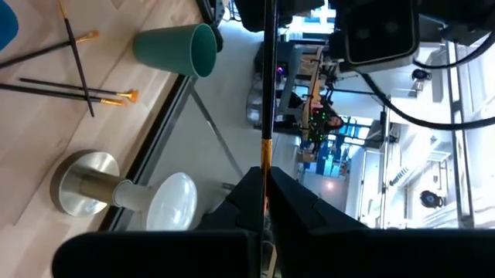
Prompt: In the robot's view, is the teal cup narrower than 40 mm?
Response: no

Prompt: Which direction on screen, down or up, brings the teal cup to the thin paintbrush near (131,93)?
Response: down

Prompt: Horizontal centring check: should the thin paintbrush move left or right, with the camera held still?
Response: right

